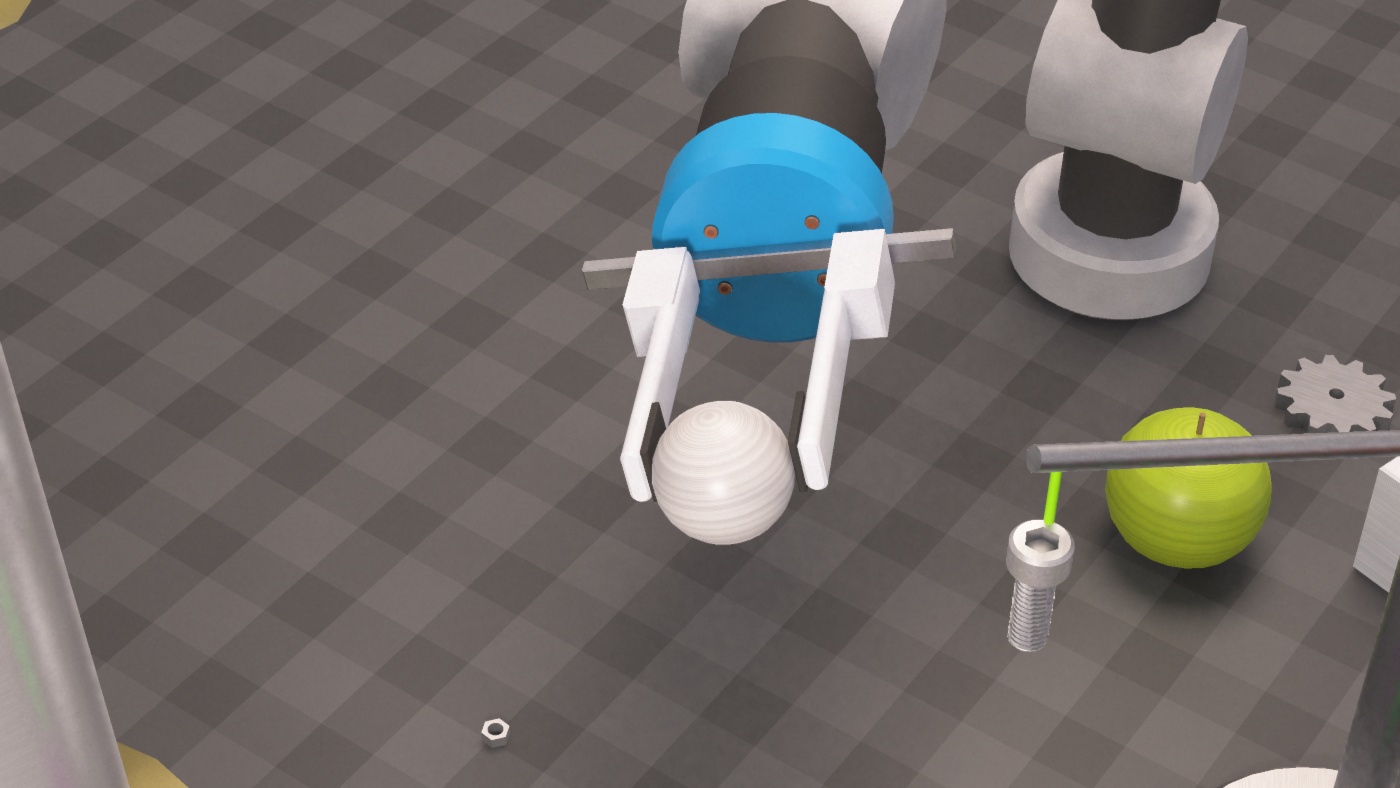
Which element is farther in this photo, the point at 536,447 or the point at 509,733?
the point at 536,447

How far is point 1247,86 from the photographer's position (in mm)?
1340

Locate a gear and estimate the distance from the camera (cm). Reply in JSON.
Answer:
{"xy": [1334, 397], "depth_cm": 116.2}

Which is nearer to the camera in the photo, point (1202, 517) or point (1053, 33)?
point (1202, 517)

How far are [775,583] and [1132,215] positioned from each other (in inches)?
9.87

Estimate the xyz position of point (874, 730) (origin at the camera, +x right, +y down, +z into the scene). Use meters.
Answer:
(0.068, 0.131, 1.020)

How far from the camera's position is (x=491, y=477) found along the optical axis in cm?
112.0

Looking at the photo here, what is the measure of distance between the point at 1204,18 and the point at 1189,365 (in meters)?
0.157

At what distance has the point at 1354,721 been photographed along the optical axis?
88.6cm

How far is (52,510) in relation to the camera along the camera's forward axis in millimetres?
1100

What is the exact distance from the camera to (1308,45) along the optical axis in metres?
1.368

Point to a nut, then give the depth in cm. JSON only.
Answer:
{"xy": [495, 727], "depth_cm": 101.4}

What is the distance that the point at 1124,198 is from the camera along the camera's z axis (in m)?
1.176

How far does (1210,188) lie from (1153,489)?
0.273m

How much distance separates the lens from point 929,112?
1.318 m

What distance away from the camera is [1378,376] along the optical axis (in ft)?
3.822

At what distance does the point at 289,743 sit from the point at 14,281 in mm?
315

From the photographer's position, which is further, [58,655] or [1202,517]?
[1202,517]

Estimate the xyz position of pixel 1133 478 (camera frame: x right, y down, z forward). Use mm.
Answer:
(175, 34, 1058)
